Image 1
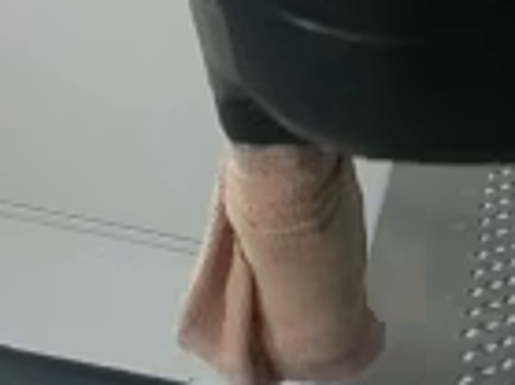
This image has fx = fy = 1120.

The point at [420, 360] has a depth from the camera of fifty-five centimetres.
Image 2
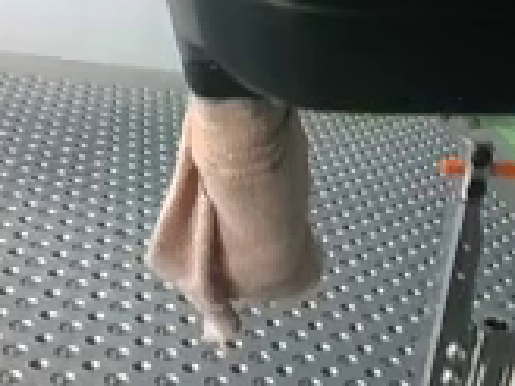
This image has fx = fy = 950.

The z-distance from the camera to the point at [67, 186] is fifty-seven centimetres.
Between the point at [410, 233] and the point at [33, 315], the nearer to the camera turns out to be the point at [33, 315].
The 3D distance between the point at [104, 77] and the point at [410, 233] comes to thirty-three centimetres.
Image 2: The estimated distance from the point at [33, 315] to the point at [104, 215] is twelve centimetres.
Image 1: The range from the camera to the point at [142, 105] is one hundred seventy centimetres.
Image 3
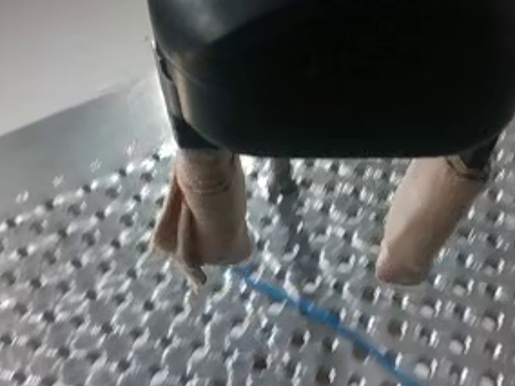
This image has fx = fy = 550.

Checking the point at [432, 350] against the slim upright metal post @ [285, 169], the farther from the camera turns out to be the slim upright metal post @ [285, 169].
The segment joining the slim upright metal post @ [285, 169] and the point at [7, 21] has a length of twenty-four centimetres.
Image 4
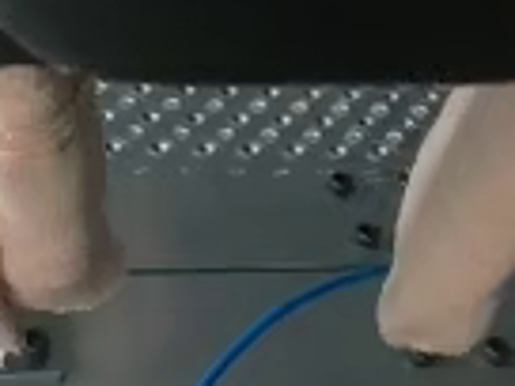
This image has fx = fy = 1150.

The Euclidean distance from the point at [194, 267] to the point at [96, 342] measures five centimetres.
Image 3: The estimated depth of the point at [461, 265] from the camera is twenty-six centimetres.
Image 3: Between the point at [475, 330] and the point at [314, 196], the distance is ten centimetres.
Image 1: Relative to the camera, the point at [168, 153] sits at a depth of one hundred seventy-four centimetres.
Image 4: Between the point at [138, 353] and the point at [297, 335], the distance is six centimetres.
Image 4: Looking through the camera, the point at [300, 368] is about forty centimetres away.
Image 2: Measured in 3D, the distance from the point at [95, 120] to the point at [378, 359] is thirty-three centimetres.
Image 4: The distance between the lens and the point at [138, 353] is thirty-eight centimetres.
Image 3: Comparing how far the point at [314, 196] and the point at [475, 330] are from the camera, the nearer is the point at [475, 330].
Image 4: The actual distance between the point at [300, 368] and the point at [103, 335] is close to seven centimetres.
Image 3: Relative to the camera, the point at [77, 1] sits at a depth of forty centimetres.
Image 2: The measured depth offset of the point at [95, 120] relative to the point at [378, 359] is twenty-six centimetres.
